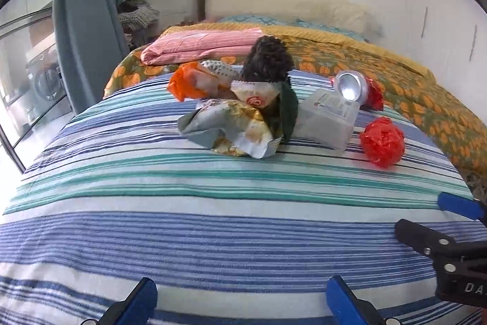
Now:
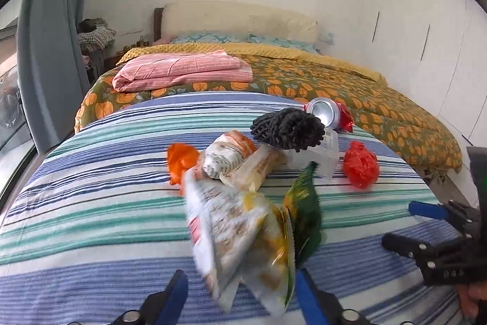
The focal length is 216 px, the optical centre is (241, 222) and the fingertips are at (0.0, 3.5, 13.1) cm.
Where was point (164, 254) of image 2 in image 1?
[133, 207]
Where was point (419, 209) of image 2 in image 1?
[451, 204]
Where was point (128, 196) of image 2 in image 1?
[121, 154]
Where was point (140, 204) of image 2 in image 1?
[128, 161]
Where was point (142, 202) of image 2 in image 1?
[130, 160]
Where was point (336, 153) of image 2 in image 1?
[352, 122]
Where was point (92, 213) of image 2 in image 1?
[87, 169]
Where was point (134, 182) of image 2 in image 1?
[131, 142]
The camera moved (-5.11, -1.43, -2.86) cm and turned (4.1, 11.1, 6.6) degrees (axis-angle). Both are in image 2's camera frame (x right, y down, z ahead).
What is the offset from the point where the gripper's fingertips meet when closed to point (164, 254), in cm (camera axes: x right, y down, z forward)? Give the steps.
In image 1: (133, 207)
Lens distortion: too large to triangulate
Estimated depth ≈ 15.9 cm
Right of the camera ≈ -6.0 cm
Down from the camera ≈ 2.5 cm
Offset = (right, down, depth) − fingertips = (-6.0, 2.5, 15.9) − (0.0, 3.5, 13.1) = (-6.0, -1.0, 2.8) cm
Between the fingers? no
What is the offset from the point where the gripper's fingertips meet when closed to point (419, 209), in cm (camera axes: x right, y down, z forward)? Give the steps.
In image 1: (451, 204)
Lens distortion: too large to triangulate
Estimated depth ≈ 21.2 cm
Right of the camera ≈ 23.6 cm
Down from the camera ≈ -1.7 cm
Offset = (right, down, depth) − fingertips = (23.6, -1.7, 21.2) − (0.0, 3.5, 13.1) = (23.6, -5.2, 8.1) cm
Between the fingers? no
